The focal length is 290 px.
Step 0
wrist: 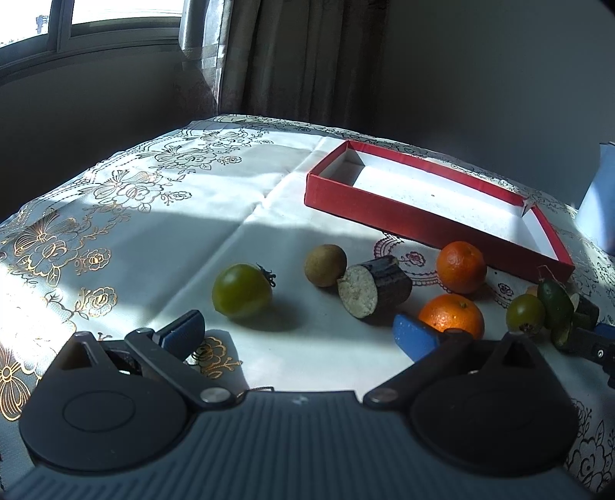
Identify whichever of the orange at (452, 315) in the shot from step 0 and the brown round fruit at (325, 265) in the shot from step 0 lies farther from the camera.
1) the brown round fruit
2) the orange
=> 1
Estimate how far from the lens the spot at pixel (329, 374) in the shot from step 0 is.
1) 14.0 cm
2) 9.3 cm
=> 1
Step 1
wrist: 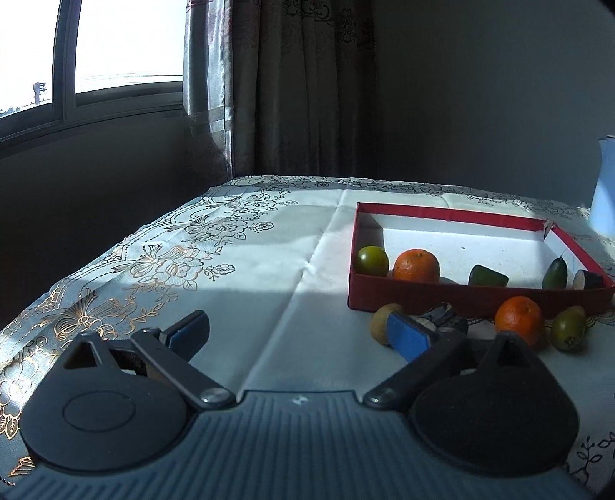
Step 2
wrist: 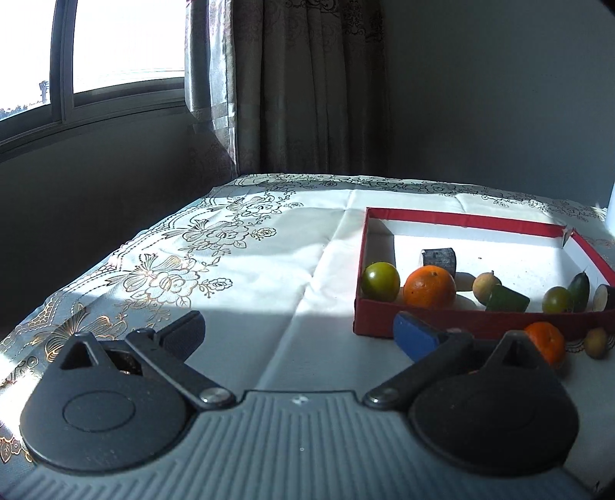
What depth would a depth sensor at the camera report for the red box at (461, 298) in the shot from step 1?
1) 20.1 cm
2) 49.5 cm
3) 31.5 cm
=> 1
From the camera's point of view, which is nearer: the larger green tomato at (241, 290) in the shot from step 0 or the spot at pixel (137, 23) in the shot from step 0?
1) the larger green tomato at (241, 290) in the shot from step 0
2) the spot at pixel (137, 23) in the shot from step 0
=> 1
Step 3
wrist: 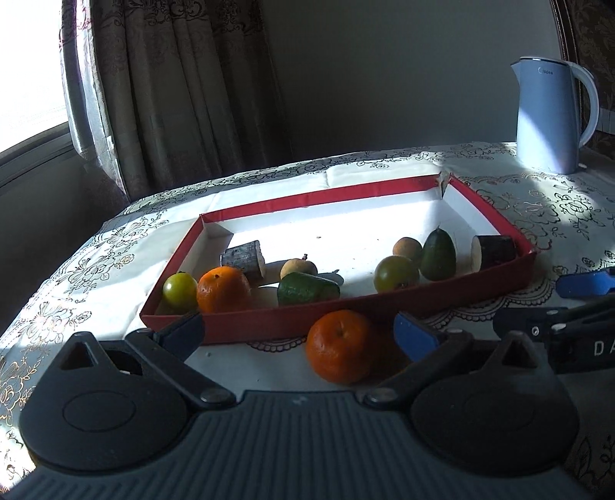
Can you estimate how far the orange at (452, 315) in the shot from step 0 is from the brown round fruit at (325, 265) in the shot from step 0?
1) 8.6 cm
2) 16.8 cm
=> 1
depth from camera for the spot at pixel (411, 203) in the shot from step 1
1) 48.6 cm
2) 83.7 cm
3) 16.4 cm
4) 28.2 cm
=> 1
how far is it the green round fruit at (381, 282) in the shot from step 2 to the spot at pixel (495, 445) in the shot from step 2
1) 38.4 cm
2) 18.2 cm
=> 2
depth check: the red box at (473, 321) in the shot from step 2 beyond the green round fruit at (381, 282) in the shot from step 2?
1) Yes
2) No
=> 2
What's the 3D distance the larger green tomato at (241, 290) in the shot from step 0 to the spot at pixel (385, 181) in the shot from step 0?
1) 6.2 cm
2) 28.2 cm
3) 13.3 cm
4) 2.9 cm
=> 2
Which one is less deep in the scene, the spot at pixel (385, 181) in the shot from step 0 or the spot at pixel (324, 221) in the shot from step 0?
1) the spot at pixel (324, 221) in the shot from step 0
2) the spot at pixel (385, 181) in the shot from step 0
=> 1
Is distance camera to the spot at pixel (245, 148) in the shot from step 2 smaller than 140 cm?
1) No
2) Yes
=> 2
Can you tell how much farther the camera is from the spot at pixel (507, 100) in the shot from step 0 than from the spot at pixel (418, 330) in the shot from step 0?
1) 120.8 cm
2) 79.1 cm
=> 2
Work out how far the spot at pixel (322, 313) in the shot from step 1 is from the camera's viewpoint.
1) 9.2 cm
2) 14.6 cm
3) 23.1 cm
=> 3
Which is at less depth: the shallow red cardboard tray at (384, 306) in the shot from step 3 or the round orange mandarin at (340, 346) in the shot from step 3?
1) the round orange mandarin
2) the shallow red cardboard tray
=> 1
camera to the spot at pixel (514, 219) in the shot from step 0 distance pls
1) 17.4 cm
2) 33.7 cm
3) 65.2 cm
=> 2
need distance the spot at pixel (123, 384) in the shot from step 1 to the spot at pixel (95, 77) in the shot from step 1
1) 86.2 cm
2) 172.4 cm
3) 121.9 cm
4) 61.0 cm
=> 1
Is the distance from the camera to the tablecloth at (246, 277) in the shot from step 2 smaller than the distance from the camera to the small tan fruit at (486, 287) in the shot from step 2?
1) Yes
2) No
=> 2
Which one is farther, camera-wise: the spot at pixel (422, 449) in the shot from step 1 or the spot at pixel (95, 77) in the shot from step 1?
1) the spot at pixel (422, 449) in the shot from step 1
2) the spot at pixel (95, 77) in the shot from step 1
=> 2
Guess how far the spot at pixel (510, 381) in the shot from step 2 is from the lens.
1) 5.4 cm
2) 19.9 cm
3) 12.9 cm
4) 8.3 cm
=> 1
